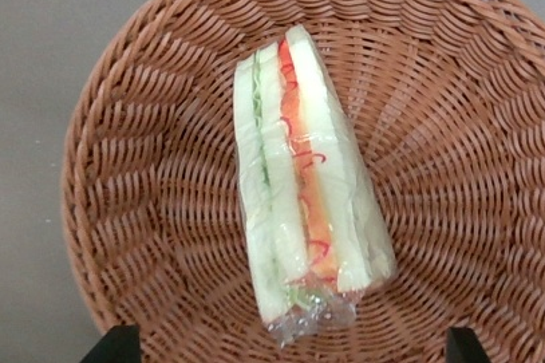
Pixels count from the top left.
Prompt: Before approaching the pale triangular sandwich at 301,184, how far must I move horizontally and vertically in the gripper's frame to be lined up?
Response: 0.1 in to the left and 1.4 in up

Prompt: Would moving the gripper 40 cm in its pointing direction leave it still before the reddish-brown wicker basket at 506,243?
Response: no

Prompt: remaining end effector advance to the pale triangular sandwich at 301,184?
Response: 2.6 in

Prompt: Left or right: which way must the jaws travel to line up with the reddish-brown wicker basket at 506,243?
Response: right

